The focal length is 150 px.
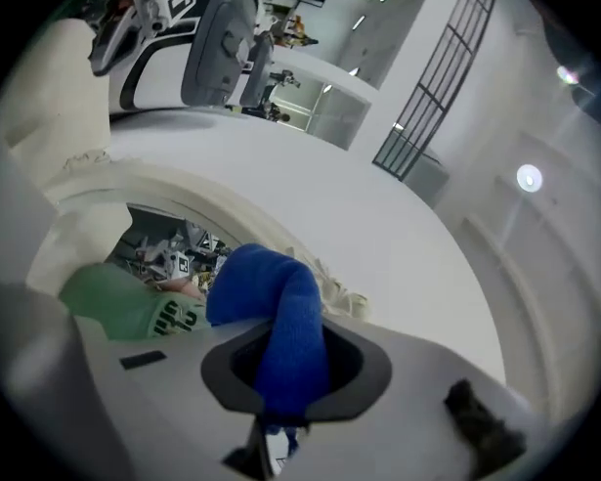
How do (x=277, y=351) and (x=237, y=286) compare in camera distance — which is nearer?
(x=277, y=351)

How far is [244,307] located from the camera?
0.342ft

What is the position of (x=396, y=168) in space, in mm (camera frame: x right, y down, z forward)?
(1847, -1382, 2399)

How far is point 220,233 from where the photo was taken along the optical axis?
7.86 inches

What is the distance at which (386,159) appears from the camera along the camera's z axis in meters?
2.294

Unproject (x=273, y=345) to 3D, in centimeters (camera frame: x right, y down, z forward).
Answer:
(-1.5, 5.8, 7.0)

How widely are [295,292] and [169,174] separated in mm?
273

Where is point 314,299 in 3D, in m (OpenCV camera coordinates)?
(0.009, 0.038, 0.092)

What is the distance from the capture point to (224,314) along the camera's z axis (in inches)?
4.17

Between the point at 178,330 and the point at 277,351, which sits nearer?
the point at 277,351

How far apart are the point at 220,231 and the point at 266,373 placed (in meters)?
0.189

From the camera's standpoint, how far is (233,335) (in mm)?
69

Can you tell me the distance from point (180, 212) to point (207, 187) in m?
0.068

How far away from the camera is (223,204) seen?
18.4 cm

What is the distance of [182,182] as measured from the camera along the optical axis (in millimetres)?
183

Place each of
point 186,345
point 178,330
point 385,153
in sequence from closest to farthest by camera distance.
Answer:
point 186,345 < point 178,330 < point 385,153

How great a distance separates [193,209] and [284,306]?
21.0 cm

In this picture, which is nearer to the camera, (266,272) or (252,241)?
(266,272)

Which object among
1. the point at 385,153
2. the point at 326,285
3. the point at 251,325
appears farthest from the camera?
the point at 385,153

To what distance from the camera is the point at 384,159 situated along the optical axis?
228.9 centimetres

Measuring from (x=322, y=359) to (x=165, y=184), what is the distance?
291 millimetres

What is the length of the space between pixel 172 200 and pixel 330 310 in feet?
0.913

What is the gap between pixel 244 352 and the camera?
0.062m
